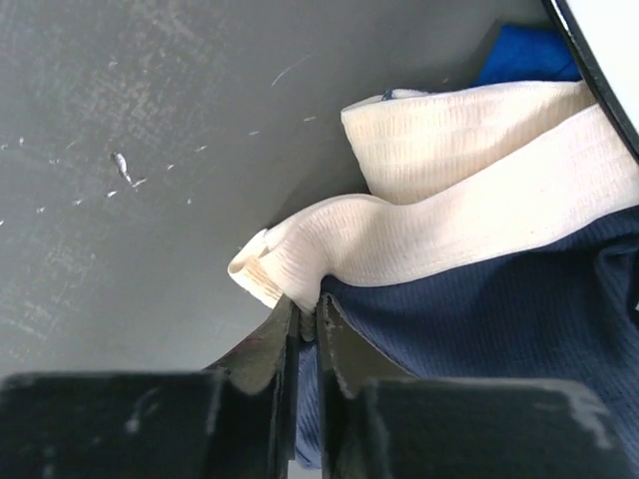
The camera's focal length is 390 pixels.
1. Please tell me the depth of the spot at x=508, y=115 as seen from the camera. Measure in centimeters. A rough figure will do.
It's 11 cm away.
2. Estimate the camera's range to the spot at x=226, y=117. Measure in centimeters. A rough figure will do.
Roughly 12 cm.
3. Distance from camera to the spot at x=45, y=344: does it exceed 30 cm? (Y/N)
N
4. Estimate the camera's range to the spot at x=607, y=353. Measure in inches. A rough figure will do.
Somewhere near 5 in.
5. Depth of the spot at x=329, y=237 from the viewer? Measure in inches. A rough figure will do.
I'd say 5 in.
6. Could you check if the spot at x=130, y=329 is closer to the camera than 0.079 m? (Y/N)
N
